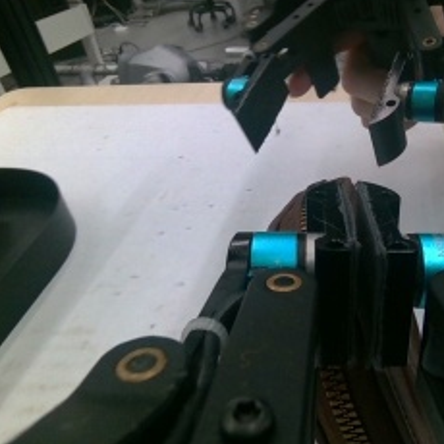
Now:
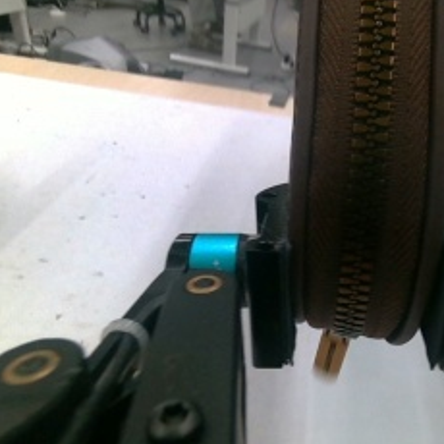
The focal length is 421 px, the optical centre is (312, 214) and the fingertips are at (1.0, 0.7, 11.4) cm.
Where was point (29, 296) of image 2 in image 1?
[128, 310]
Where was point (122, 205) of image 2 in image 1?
[193, 217]
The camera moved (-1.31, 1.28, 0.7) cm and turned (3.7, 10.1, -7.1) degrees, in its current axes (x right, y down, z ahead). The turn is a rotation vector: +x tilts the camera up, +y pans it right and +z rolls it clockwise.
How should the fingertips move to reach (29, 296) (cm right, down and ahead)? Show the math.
In image 1: (128, 310)
Lens distortion: small
With the camera's turn undone = (128, 310) rotated by (-3.7, -10.1, 7.1) degrees = (13, 319)
Parallax in y = 319 - 296 = 23 px
Pixels from centre = 319 - 214 = 105 px
Depth = (focal length * move down - pixels from centre * move ahead) / parallax = (421 * 1.28 - 105 * 0.7) / 23 = (538.88 - 73.5) / 23 = 465.38 / 23 = 20.2 cm
Right of the camera ≈ -13.7 cm
Down from the camera ≈ 4.0 cm
Offset = (right, down, depth) - fingertips = (-13.7, 4.0, 20.2) - (1.0, 0.7, 11.4) = (-14.7, 3.3, 8.8) cm
If I closed now, would that point be between the fingertips? no
